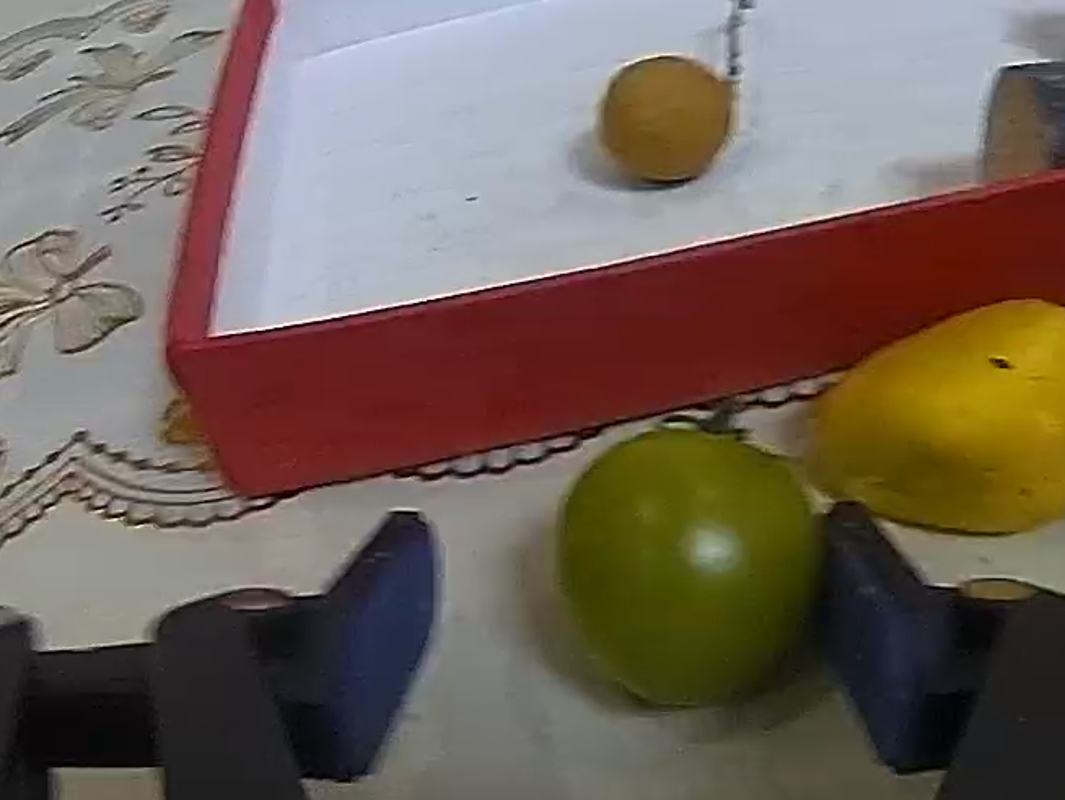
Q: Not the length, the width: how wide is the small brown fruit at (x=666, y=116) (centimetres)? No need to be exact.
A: About 3 centimeters.
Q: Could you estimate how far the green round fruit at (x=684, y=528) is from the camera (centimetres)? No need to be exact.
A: About 15 centimeters.
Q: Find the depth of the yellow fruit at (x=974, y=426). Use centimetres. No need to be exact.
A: About 16 centimeters.
